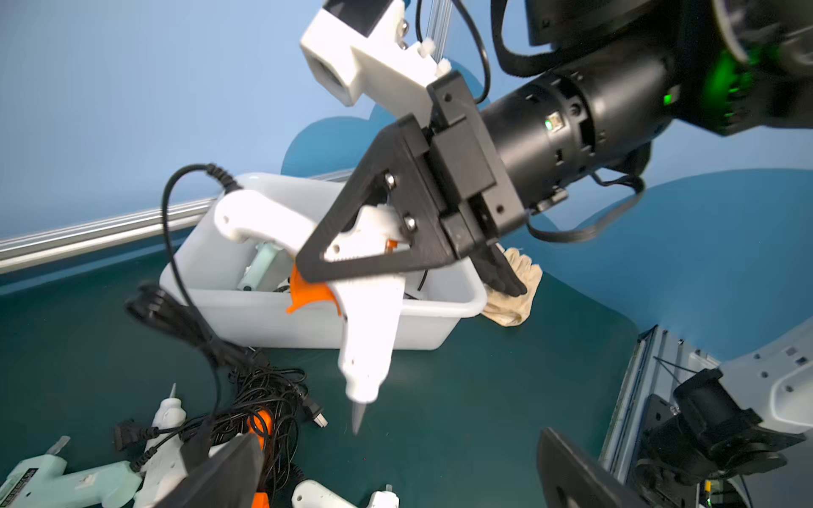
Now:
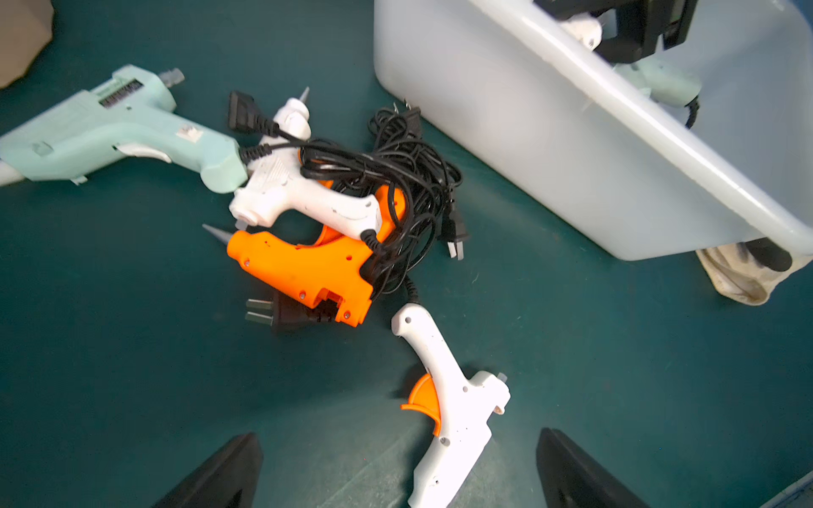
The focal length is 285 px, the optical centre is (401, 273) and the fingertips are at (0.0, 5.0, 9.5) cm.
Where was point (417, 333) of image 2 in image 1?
[309, 501]
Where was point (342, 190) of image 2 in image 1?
[221, 438]
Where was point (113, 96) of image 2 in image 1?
[12, 493]
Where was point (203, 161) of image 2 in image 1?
[102, 494]
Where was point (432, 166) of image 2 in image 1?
[280, 379]
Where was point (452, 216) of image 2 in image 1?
[305, 403]
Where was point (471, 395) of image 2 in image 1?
out of view
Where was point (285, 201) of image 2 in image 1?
[176, 478]
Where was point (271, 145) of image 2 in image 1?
[155, 445]
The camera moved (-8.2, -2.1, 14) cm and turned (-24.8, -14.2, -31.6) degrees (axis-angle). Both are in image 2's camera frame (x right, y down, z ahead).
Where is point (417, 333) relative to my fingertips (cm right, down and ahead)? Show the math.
In image 1: (309, 501)
Lens distortion: small, but non-square pixels can throw off triangulation
Estimated depth ~ 20.2 cm
Right of the camera ~ 1.1 cm
Down from the camera ~ 3.9 cm
From the fingertips = (right, down, depth) - fingertips = (1.1, 3.9, 20.2) - (0.0, 5.0, 9.5) = (1.1, -1.1, 10.7) cm
Would the fingertips close on that exact spot? no
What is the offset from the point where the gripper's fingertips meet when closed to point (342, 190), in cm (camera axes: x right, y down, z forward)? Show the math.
In image 1: (221, 438)
Lens distortion: small
With the camera's turn undone = (221, 438) rotated by (24.8, 14.2, 31.6) degrees = (297, 218)
Parallax in x = 297 - 342 = -45 px
Pixels from centre = 297 - 401 = -104 px
Depth = (focal length * move right - pixels from centre * move ahead) / parallax = (285 * (-8.2) - (-104) * 14) / (-45) = (-2337 - (-1456)) / (-45) = -881 / (-45) = 19.6 cm
Right of the camera ~ -4.0 cm
Down from the camera ~ -5.4 cm
From the fingertips = (right, down, depth) - fingertips = (-4.0, -5.4, 19.6) - (0.0, 5.0, 9.5) = (-4.0, -10.4, 10.1) cm
Would the fingertips close on that exact spot? no
